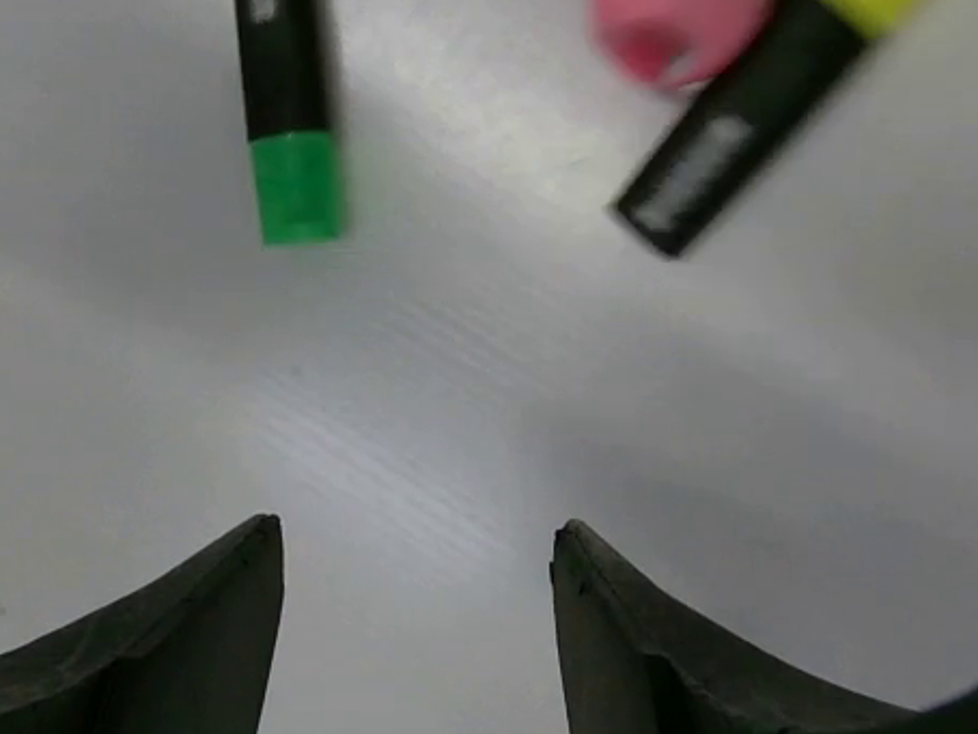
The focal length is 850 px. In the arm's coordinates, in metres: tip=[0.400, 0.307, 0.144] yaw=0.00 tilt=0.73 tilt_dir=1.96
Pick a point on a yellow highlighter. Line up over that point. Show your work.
Yellow highlighter: pixel (785, 80)
Where the gripper would land: (561, 414)
Error right in the picture ≈ 0.058 m
Error up in the picture ≈ 0.092 m
Picture right, in the arm's axes = (cos(yaw), sin(yaw)) = (cos(0.00), sin(0.00)) = (1.000, 0.000)
Picture up, in the arm's axes = (-sin(yaw), cos(yaw)) = (0.000, 1.000)
Move = error right × picture right + error up × picture up = 0.058 × (1.000, 0.000) + 0.092 × (0.000, 1.000) = (0.058, 0.092) m
Target = tip + move = (0.400, 0.307) + (0.058, 0.092) = (0.458, 0.399) m
Distance to move = √(0.058² + 0.092²) = 0.109 m
Lined up before moving (within 0.02 m)? 0.109 ≥ 0.02, so no
